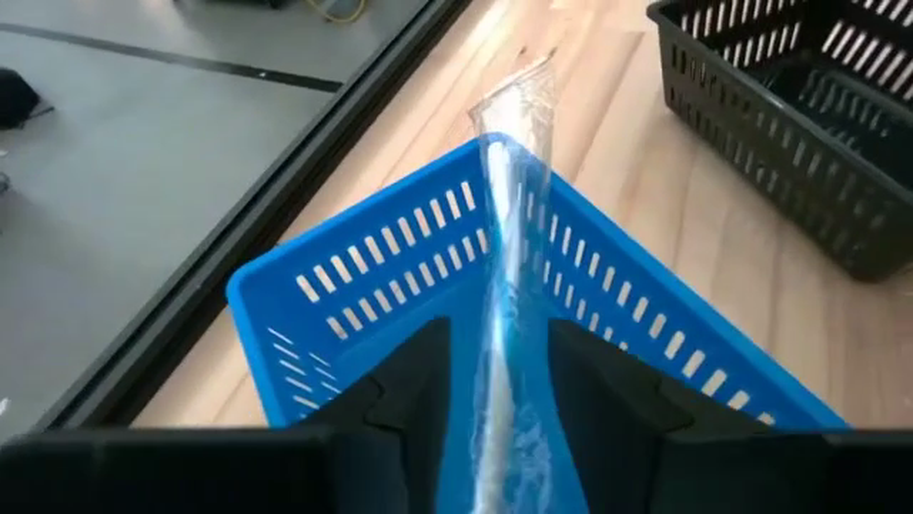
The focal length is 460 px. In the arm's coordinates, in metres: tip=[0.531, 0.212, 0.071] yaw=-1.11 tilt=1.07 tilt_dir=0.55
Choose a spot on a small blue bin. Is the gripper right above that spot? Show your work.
Small blue bin: at (337, 294)
Going straight down, the gripper lands at: (522, 441)
Error right in the picture ≈ -0.065 m
Error up in the picture ≈ 0.049 m
Picture right, in the arm's axes = (cos(yaw), sin(yaw)) = (cos(-1.11), sin(-1.11)) = (0.445, -0.896)
Picture up, in the arm's axes = (-sin(yaw), cos(yaw)) = (0.896, 0.445)
Move = error right × picture right + error up × picture up = -0.065 × (0.445, -0.896) + 0.049 × (0.896, 0.445) = (0.015, 0.080) m
New position = tip + move = (0.531, 0.212) + (0.015, 0.080) = (0.546, 0.292) m
Distance to move = √(0.015² + 0.080²) = 0.081 m
Lined up (within 0.02 m)? 0.081 ≥ 0.02, so no
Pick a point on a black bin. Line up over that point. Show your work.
Black bin: at (788, 70)
Going straight down, the gripper lands at: (522, 441)
Error right in the picture ≈ 0.156 m
Error up in the picture ≈ 0.176 m
Picture right, in the arm's axes = (cos(yaw), sin(yaw)) = (cos(-1.11), sin(-1.11)) = (0.445, -0.896)
Picture up, in the arm's axes = (-sin(yaw), cos(yaw)) = (0.896, 0.445)
Move = error right × picture right + error up × picture up = 0.156 × (0.445, -0.896) + 0.176 × (0.896, 0.445) = (0.227, -0.061) m
New position = tip + move = (0.531, 0.212) + (0.227, -0.061) = (0.758, 0.151) m
Distance to move = √(0.227² + (-0.061)²) = 0.235 m
Lined up to begin with (within 0.02 m)? 0.235 ≥ 0.02, so no
